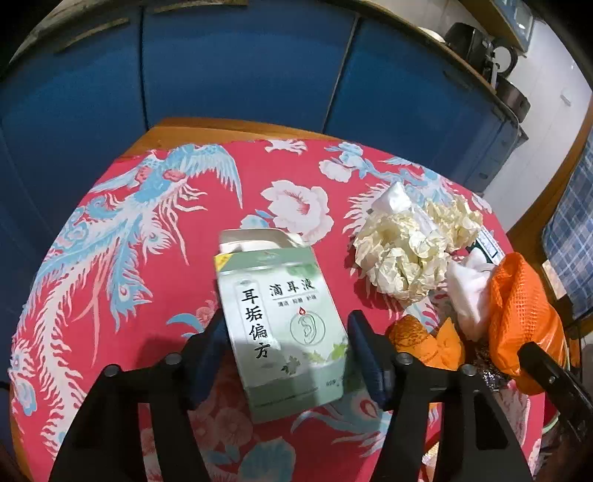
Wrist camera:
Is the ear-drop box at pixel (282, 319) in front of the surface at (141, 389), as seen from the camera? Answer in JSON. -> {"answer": false}
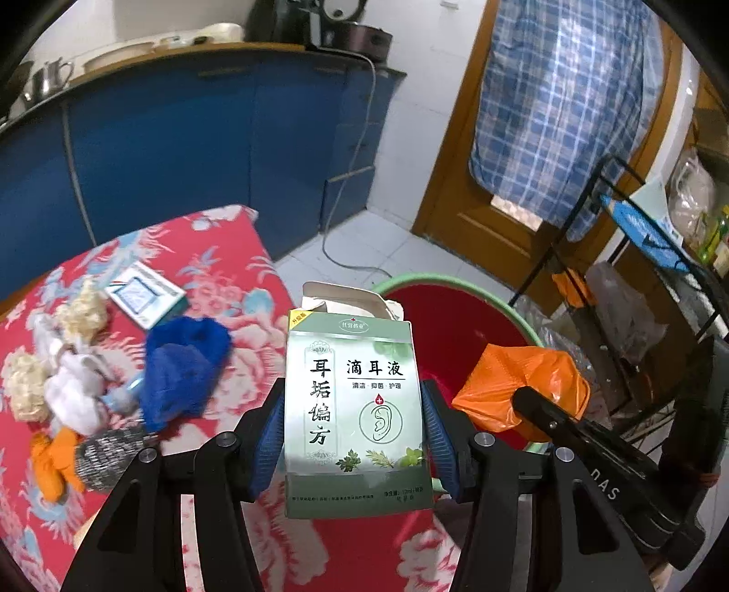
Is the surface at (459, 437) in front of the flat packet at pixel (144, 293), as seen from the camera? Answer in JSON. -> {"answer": true}
